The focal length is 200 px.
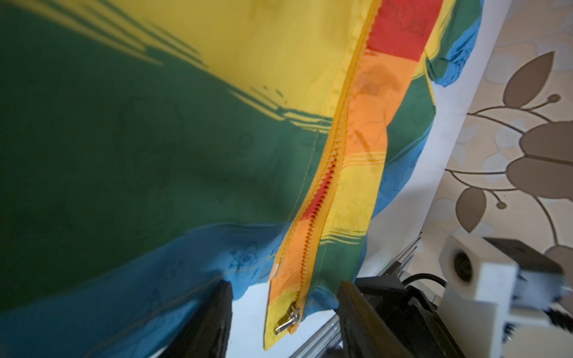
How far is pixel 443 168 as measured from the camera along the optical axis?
46.9 centimetres

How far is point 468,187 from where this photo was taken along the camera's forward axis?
522 mm

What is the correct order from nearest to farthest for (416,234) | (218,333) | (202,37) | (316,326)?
1. (202,37)
2. (218,333)
3. (316,326)
4. (416,234)

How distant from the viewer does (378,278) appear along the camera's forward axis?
0.195 m

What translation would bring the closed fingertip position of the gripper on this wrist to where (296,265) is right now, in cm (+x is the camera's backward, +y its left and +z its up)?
(-4.6, -0.8, -0.6)

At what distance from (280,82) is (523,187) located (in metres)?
0.668

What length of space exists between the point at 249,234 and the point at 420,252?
0.692 m

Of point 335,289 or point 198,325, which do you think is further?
point 335,289

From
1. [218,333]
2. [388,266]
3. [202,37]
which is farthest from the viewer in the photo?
[388,266]

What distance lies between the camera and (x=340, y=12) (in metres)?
0.073

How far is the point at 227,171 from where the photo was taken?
0.224 ft

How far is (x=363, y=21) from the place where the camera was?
8.4cm

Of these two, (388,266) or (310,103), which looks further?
(388,266)

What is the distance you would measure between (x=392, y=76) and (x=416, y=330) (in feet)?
0.602

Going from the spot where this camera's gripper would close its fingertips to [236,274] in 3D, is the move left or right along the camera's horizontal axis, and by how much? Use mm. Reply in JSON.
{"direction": "left", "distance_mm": 23}

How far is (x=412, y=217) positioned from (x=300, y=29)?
1.430 ft

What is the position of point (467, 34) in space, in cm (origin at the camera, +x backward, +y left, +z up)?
(-21.0, -19.0, 14.3)

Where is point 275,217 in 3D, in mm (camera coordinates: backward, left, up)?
(-96, 5, -17)

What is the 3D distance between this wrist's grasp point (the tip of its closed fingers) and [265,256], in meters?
0.021

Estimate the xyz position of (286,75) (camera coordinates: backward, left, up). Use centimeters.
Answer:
(-6.9, 0.0, 3.4)

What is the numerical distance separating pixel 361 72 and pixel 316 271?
128mm

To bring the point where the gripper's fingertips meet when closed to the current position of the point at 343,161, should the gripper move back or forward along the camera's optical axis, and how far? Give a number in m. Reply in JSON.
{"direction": "forward", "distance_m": 0.022}

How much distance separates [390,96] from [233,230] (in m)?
0.111

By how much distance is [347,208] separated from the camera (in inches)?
5.28

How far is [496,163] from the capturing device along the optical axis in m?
0.485

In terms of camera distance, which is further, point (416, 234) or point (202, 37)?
point (416, 234)

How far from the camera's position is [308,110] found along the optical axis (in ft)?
0.271
